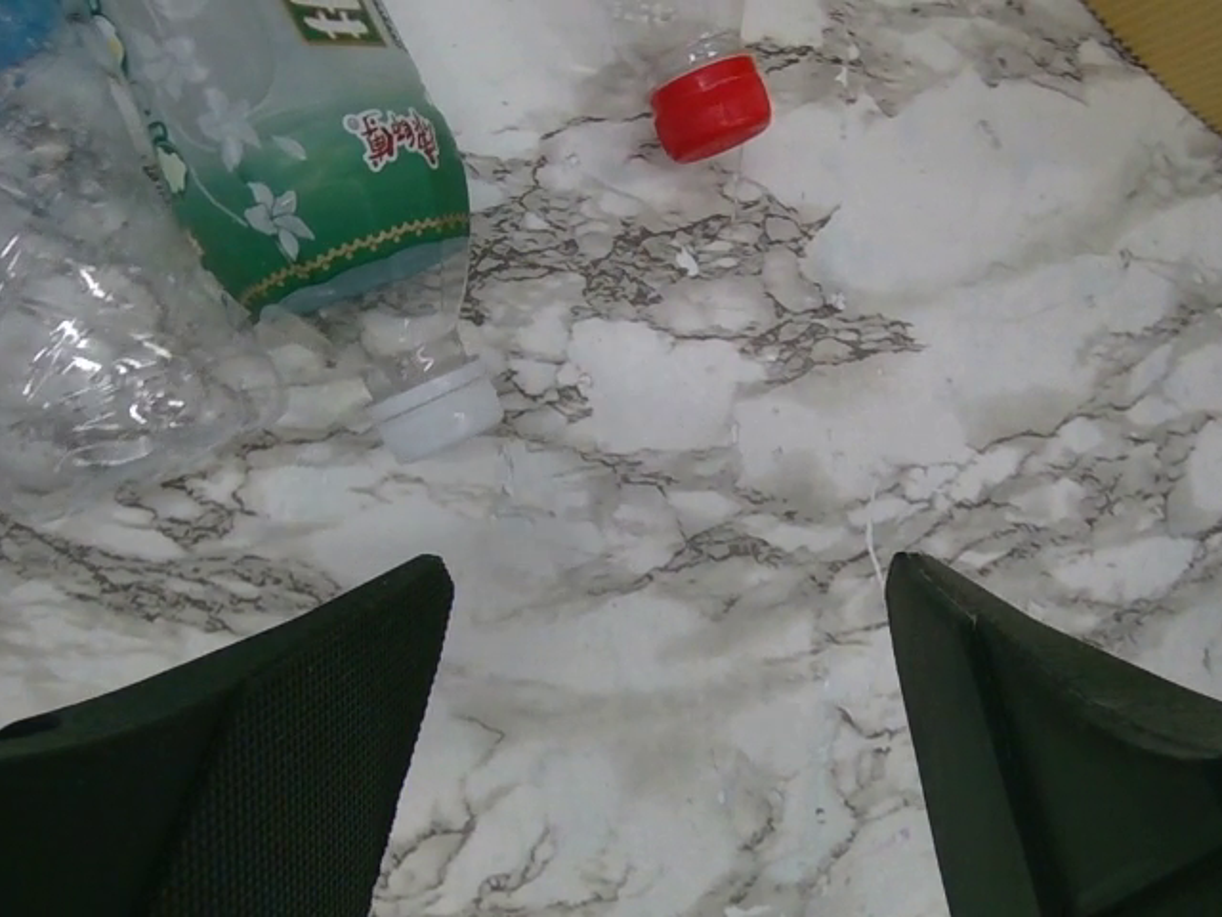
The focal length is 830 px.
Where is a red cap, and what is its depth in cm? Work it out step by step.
Pixel: (713, 104)
Opposite edges: (657, 133), (764, 87)
Size in pixels = √((764 - 657)² + (133 - 87)²) = 116 px
True size ≈ 3.1 cm
Distance = focal length × true size / size in pixels = 830 × 3.1 / 116 = 22.2 cm
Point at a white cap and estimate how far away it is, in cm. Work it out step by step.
Pixel: (443, 411)
Opposite edges: (383, 438), (493, 389)
Size in pixels = √((493 - 383)² + (438 - 389)²) = 120 px
True size ≈ 2.9 cm
Distance = focal length × true size / size in pixels = 830 × 2.9 / 120 = 20.1 cm
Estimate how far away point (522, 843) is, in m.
0.26
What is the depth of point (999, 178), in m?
0.30
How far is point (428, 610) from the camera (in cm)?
13.8
